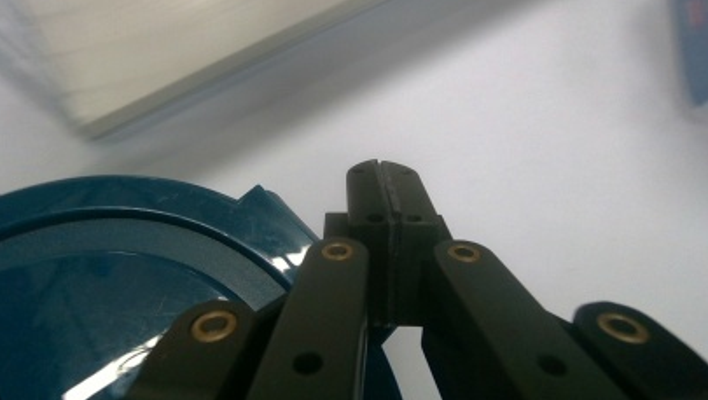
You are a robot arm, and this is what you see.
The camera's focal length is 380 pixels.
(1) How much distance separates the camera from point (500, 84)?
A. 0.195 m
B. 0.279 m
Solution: A.
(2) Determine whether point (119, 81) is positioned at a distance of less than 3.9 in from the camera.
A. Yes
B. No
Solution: B.
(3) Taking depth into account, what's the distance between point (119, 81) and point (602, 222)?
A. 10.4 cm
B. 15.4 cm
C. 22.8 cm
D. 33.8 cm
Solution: C.
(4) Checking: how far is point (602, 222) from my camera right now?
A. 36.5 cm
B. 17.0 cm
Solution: B.
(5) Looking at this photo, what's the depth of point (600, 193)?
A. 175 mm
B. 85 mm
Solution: A.
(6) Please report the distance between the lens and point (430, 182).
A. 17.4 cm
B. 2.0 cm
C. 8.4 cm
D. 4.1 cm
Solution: A.
